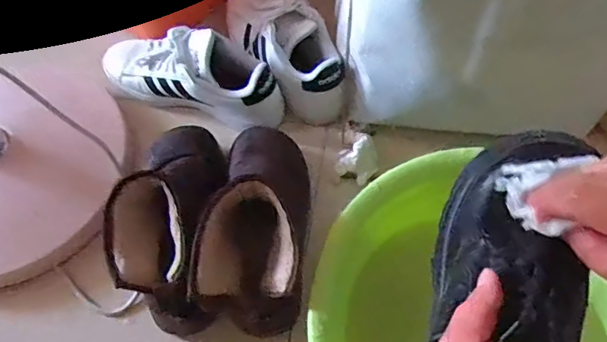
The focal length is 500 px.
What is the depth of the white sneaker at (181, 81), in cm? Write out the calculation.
Edges: (103, 55), (284, 108)
Physical size parallel to the image plane ≈ 26.9 cm
Size in pixels = √((284 − 103)² + (108 − 55)²) = 189 px
Depth = focal length × physical size / size in pixels = 500 × 26.9 / 189 = 71.2 cm
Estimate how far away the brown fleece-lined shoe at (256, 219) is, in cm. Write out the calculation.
Edges: (260, 126), (242, 331)
Physical size parallel to the image plane ≈ 23.5 cm
Size in pixels = √((260 − 242)² + (331 − 126)²) = 206 px
Depth = focal length × physical size / size in pixels = 500 × 23.5 / 206 = 57.0 cm
